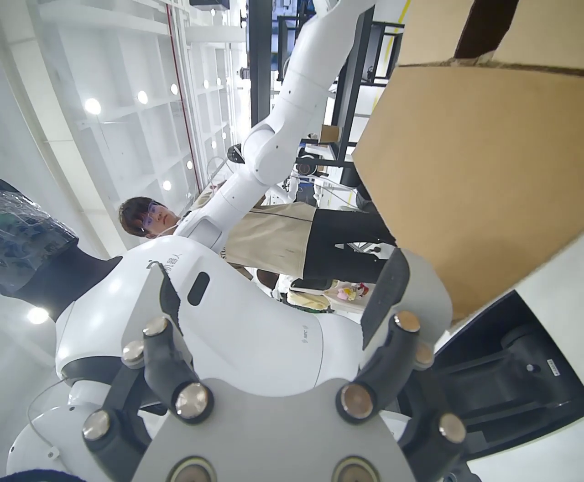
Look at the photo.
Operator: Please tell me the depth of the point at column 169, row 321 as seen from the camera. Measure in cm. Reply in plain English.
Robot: The distance from the camera to the point at column 169, row 321 is 7.7 cm.
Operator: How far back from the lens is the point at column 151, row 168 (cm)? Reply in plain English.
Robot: The distance between the lens and the point at column 151, row 168 is 415.8 cm.
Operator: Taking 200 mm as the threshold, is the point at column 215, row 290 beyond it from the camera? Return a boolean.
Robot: True
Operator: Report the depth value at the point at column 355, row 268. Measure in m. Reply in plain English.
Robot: Measured from the camera, the point at column 355, row 268 is 1.022 m away.
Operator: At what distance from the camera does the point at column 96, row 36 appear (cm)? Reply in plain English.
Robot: The range from the camera to the point at column 96, row 36 is 267.7 cm.
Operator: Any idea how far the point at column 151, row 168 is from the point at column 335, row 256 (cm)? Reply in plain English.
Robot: The point at column 335, row 256 lies at a distance from the point at column 151, row 168 of about 446.6 cm.
